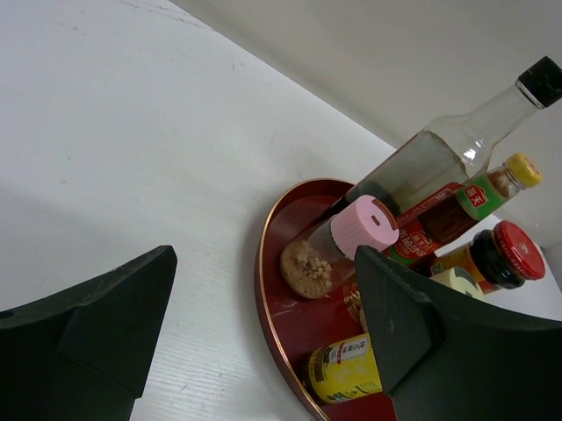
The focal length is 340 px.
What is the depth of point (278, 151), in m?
0.443
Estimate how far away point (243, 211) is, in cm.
35.6
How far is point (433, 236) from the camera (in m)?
0.358
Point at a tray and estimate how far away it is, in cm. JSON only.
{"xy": [299, 324], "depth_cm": 31.5}
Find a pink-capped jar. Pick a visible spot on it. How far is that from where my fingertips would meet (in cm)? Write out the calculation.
Where the fingertips would meet: at (263, 253), depth ≈ 14.9 cm
Pink-capped jar: at (317, 260), depth ≈ 30.4 cm
Ahead = object depth - fingertip depth = 30.4 - 14.9 = 15.5 cm
Right of the fingertips ≈ 4.3 cm
Down from the fingertips ≈ 2.4 cm
Distance = √(ahead² + right² + down²) = √(15.5² + 4.3² + 2.4²) = 16.3 cm
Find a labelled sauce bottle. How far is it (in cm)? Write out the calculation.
Pixel: (450, 153)
Opposite edges: (428, 124), (466, 180)
Apparent size = √((466 - 428)² + (180 - 124)²) = 68 px
Real size ≈ 5.8 cm
Depth = focal length × real size / apparent size = 340 × 5.8 / 68 = 29.0 cm
